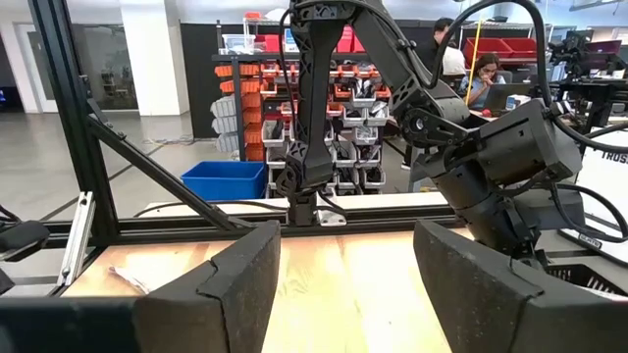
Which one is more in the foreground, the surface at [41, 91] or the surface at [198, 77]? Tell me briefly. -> That would be the surface at [198, 77].
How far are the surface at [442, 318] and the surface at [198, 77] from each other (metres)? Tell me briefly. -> My estimate is 4.49 meters.
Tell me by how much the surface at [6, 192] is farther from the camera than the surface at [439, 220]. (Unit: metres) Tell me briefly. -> My estimate is 2.25 meters.
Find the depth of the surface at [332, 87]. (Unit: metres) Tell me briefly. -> Looks like 2.16 meters.
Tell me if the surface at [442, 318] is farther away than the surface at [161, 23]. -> No.
